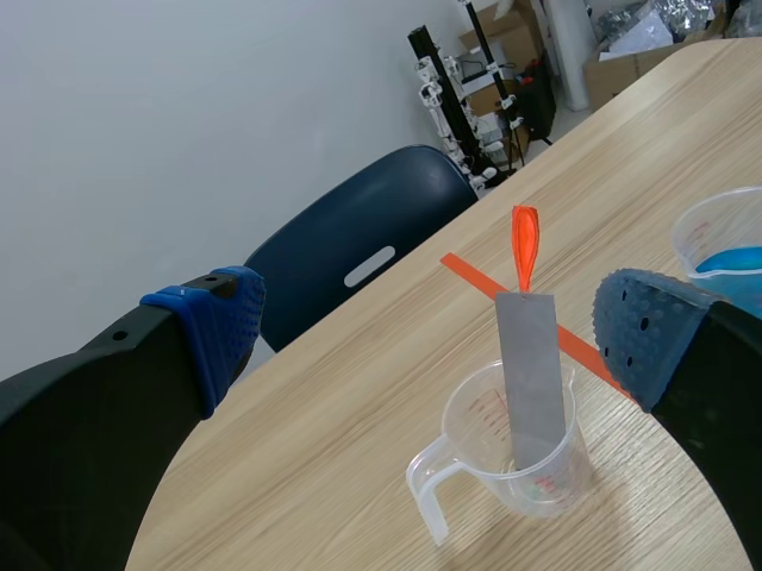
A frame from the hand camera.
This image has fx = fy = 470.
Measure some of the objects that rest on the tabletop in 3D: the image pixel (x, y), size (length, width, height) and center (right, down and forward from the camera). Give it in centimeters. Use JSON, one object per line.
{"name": "clear plastic measuring cup", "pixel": [475, 438], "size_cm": [11.8, 9.1, 8.6], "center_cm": [8.8, 13.3, 32.4]}

